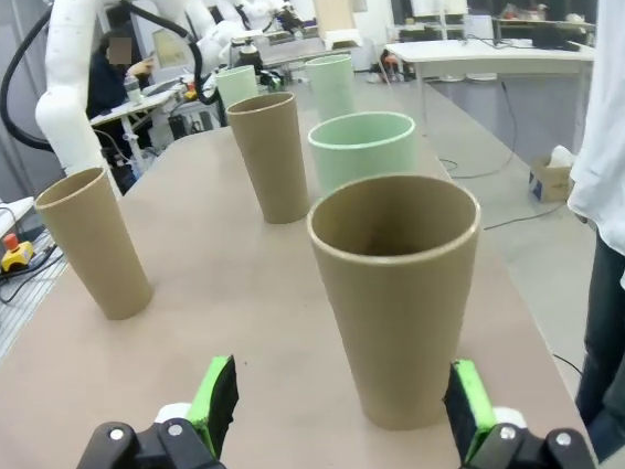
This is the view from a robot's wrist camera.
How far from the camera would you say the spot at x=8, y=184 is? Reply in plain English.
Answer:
The camera sees the spot at x=8, y=184 at a depth of 108.0 inches.
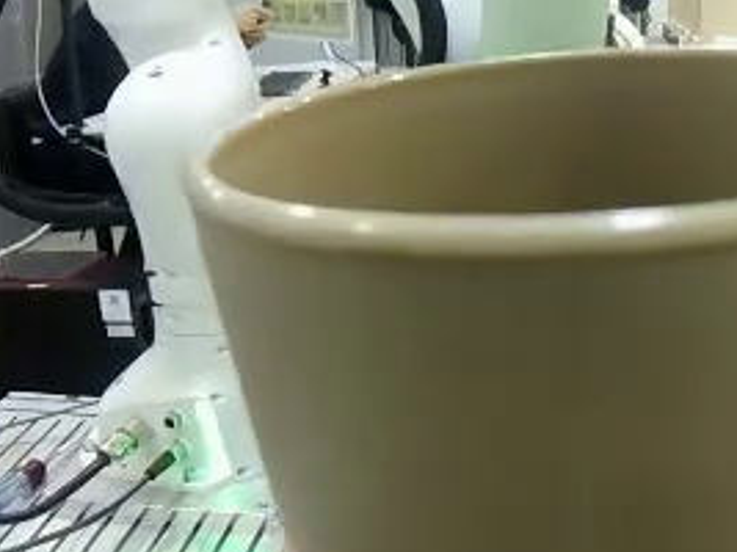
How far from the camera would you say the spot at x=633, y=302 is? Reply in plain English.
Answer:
The camera sees the spot at x=633, y=302 at a depth of 2.2 inches.
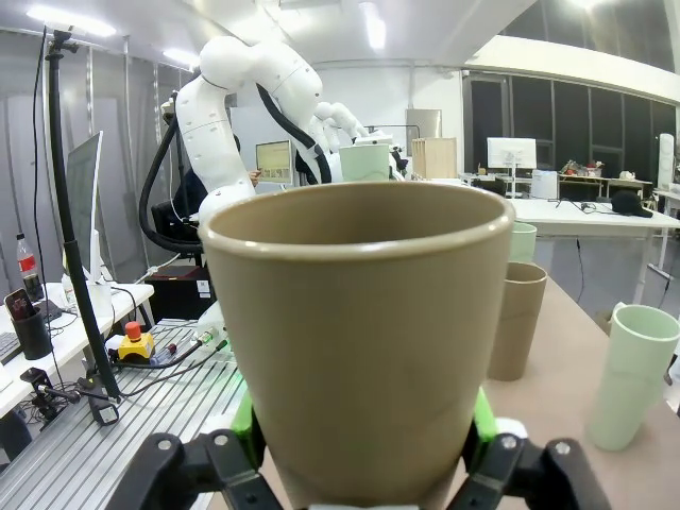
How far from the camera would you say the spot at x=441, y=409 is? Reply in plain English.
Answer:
The camera sees the spot at x=441, y=409 at a depth of 3.0 inches.
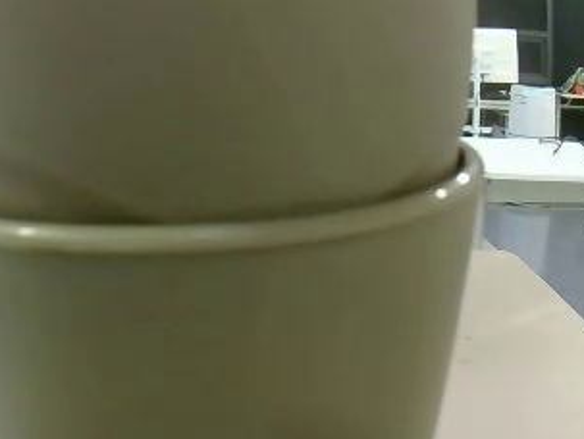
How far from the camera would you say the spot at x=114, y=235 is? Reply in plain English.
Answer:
The camera sees the spot at x=114, y=235 at a depth of 2.4 inches.
